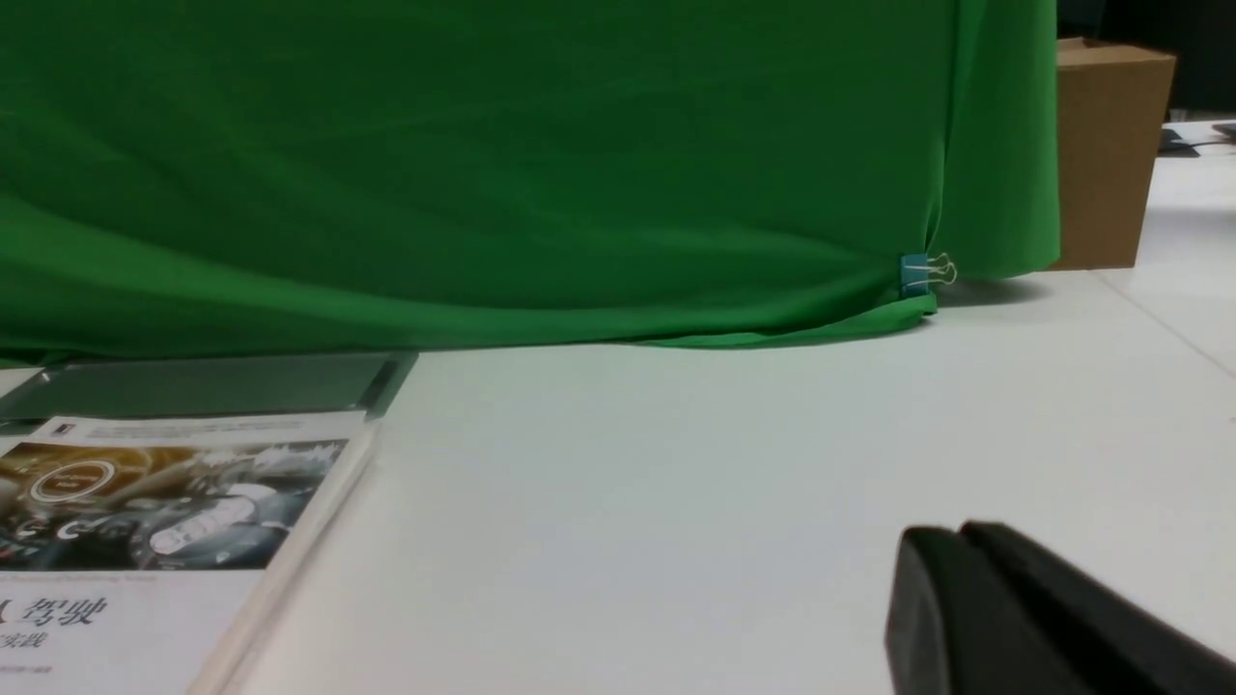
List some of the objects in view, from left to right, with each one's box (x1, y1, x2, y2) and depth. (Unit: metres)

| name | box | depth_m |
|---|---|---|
| green cloth | [0, 0, 1058, 361] | 0.634 |
| book | [0, 411, 377, 695] | 0.394 |
| brown cardboard box | [1052, 39, 1175, 269] | 0.646 |

